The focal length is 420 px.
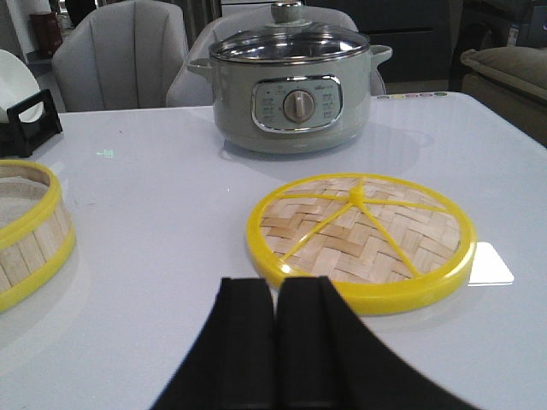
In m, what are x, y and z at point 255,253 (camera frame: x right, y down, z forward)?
(-0.014, 0.054, 0.391)

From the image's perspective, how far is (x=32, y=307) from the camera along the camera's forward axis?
1.214ft

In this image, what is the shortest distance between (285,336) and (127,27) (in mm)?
1555

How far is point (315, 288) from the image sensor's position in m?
0.110

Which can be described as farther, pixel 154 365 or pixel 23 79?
pixel 23 79

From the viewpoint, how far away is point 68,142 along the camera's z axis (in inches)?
28.53

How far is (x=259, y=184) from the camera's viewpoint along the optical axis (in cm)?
54.9

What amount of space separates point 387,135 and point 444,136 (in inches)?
3.33

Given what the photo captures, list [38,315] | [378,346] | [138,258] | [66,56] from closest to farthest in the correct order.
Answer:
[378,346] < [38,315] < [138,258] < [66,56]

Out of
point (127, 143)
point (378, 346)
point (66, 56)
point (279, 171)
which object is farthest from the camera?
point (66, 56)

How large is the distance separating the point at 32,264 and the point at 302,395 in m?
0.378

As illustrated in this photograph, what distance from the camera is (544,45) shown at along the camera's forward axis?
1604mm

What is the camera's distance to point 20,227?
0.368 metres

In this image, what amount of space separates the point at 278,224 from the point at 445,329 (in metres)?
0.173

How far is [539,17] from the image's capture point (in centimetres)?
154.7

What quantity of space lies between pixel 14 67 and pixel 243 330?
786 mm

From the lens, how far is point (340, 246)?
0.370 meters

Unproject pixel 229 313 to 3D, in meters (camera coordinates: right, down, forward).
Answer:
(-0.010, 0.027, 0.098)

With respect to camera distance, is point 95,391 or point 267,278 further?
point 267,278

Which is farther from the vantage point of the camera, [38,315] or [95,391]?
[38,315]

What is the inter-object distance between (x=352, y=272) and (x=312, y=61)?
11.85 inches

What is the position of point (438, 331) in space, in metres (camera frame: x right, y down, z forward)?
(0.128, 0.104, 0.323)

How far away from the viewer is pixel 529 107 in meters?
1.232
